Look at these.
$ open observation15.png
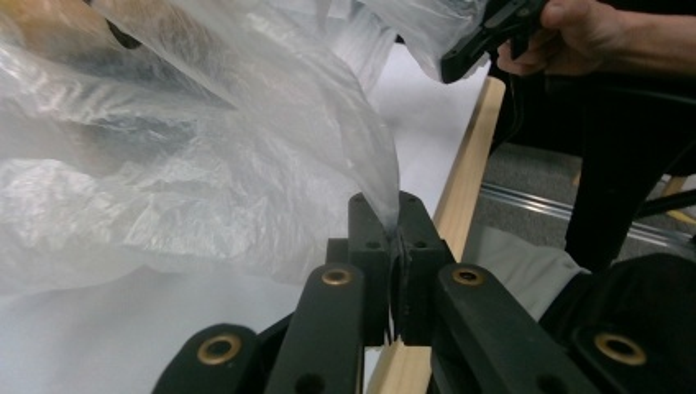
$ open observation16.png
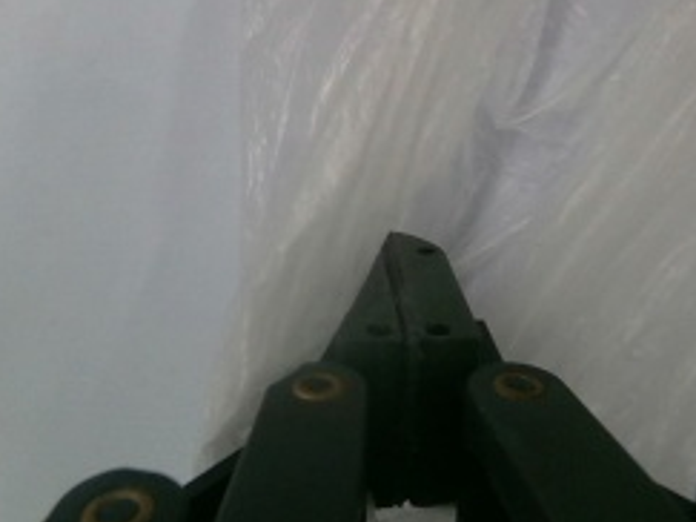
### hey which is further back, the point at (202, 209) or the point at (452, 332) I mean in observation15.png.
point at (202, 209)

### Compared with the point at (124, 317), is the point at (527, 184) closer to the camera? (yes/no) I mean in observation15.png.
no

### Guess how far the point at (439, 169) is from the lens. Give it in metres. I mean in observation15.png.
0.307

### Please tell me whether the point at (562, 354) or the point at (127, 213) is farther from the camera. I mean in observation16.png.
point at (127, 213)

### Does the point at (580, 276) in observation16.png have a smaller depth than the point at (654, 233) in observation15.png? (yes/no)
yes

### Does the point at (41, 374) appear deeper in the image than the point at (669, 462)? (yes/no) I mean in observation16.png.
yes

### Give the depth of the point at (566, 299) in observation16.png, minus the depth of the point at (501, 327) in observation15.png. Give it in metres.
0.046

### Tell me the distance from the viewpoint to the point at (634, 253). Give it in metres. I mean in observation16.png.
0.099

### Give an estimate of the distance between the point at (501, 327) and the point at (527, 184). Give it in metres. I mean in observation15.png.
1.457

